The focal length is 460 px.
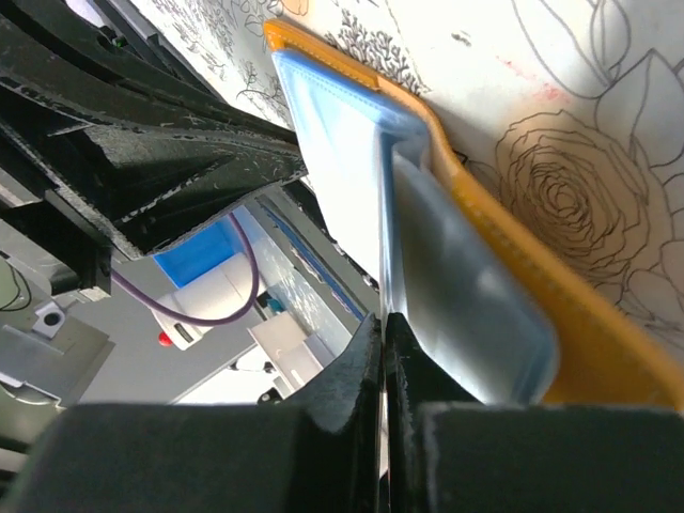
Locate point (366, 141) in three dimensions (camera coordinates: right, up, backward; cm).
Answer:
(0.7, 3.4, -13.6)

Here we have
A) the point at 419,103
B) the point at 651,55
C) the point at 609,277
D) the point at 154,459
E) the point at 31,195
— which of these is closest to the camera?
the point at 154,459

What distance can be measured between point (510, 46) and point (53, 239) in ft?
0.514

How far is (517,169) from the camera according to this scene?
9.8 centimetres

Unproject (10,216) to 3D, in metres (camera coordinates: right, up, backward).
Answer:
(-0.100, 0.012, -0.150)

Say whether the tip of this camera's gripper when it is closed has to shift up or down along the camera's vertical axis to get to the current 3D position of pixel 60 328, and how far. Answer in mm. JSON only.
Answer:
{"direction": "down", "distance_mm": 110}

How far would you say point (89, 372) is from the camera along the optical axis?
84.2cm

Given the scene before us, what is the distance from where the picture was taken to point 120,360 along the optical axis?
234.0cm

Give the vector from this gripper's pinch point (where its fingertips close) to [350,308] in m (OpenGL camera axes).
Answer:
(-0.008, -0.015, -0.162)

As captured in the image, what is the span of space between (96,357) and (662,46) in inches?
40.37

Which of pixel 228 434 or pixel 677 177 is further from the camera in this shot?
pixel 677 177

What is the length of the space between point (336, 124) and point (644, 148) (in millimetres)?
95

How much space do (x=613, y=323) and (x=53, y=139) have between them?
164 millimetres

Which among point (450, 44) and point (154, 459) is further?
point (450, 44)

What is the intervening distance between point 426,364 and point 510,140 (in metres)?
0.051

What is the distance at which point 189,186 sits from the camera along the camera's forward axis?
0.190m

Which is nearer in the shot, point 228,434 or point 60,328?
point 228,434

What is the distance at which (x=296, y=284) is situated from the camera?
0.459 meters

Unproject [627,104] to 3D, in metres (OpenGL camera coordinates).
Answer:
(0.044, 0.024, -0.067)

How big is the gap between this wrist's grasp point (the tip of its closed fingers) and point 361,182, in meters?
0.045

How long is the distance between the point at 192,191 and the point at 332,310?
0.193m

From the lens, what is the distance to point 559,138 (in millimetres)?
83

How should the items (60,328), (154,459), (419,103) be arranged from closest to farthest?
(154,459), (419,103), (60,328)

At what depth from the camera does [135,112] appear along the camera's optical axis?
0.154m

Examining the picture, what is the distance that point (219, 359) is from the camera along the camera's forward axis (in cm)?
242.7

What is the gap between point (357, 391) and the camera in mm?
83

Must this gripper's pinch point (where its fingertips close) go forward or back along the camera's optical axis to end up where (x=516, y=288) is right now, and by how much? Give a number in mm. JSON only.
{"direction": "back", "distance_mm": 51}
